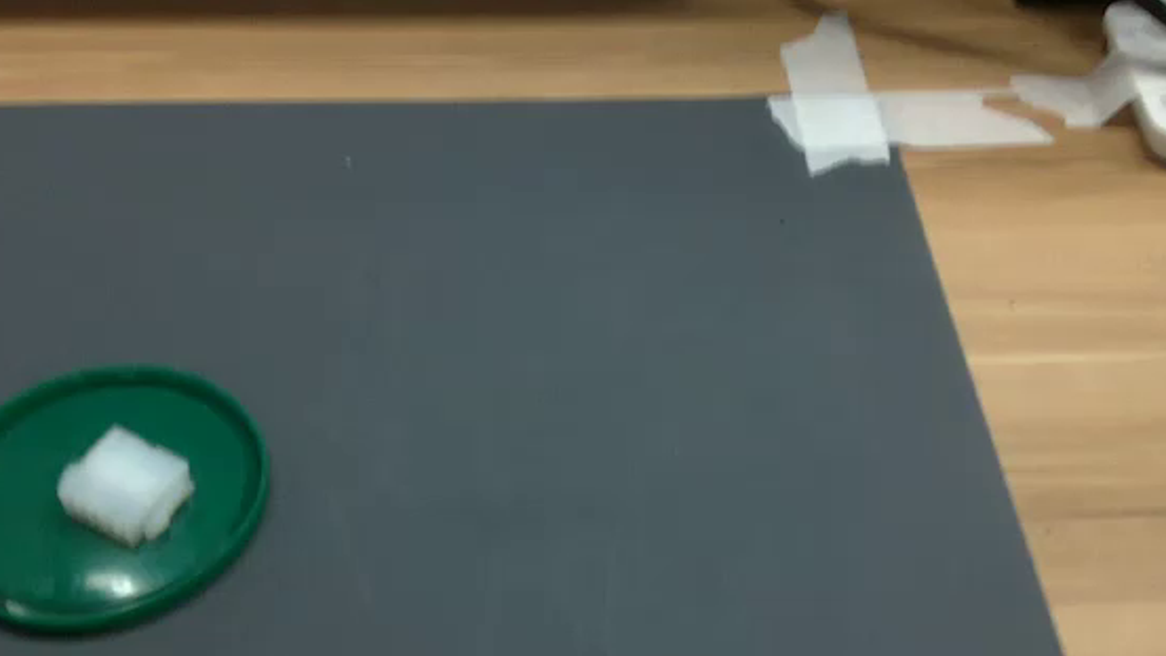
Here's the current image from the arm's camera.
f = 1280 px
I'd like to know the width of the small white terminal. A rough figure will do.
1 in
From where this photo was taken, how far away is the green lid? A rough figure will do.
13 in
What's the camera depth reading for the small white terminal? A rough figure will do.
13 in
